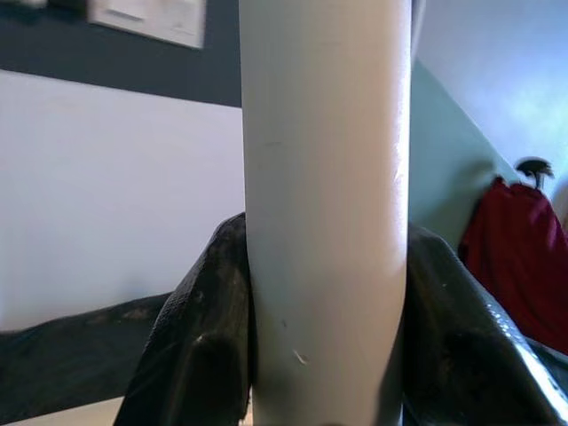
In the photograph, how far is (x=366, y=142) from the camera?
0.200 ft

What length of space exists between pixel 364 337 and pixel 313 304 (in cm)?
1.1

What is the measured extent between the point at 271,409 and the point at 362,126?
5.4 centimetres

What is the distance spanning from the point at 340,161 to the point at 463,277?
28 millimetres

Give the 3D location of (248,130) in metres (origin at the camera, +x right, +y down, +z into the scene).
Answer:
(-0.007, -0.015, 0.067)

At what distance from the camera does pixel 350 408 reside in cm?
6.4

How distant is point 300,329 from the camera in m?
0.064

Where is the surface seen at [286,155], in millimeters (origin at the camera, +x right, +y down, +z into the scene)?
(0, -10, 62)

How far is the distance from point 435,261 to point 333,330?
2.2 centimetres

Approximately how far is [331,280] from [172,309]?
0.027 metres

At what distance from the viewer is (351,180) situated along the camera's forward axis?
0.199 feet

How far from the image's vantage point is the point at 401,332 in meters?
0.066

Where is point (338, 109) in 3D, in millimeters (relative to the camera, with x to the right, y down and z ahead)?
(8, -17, 59)

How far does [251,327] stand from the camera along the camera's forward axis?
0.068 meters

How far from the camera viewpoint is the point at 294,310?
0.209ft

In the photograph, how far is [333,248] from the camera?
0.061 m

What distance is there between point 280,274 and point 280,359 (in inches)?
0.63

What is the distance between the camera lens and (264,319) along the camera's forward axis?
67 mm
